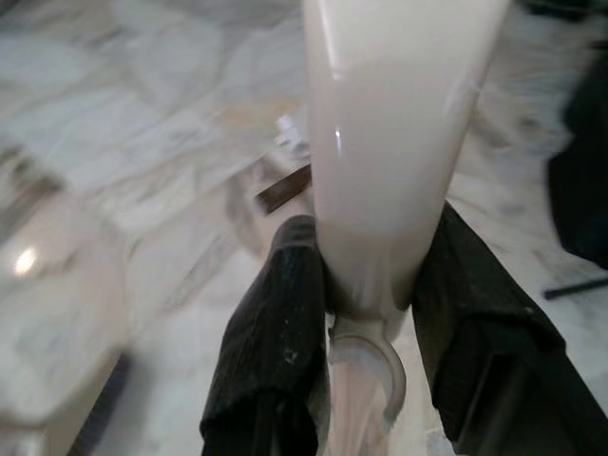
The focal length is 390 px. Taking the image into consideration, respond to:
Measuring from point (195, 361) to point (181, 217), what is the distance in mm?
342

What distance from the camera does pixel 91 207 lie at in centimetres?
93.5

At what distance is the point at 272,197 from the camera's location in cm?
94.3

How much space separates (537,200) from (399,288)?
113.1 centimetres

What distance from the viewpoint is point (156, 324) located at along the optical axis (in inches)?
31.87

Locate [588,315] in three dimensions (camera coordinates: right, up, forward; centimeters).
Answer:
(63.0, -20.4, 85.6)

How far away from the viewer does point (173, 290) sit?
0.842 meters

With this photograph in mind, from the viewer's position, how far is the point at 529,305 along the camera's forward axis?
0.063 m

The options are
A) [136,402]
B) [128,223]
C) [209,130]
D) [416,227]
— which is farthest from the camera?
[209,130]

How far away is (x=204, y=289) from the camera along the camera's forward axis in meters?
0.845

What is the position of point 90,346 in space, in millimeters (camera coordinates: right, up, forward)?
(-440, -252, 791)

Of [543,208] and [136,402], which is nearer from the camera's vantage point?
[136,402]

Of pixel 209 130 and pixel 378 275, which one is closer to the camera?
pixel 378 275

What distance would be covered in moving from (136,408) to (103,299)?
239 millimetres

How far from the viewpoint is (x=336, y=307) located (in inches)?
3.05

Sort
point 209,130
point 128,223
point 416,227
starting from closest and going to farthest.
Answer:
1. point 416,227
2. point 128,223
3. point 209,130

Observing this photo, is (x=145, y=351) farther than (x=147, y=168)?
No

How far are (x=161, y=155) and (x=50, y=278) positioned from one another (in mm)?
401

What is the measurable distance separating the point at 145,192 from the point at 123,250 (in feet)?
0.539

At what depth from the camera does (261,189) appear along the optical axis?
99.4 cm

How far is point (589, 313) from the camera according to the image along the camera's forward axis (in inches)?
33.85

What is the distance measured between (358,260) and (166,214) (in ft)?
3.064

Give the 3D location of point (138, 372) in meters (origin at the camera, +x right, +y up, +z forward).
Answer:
(-0.333, -0.298, 0.770)
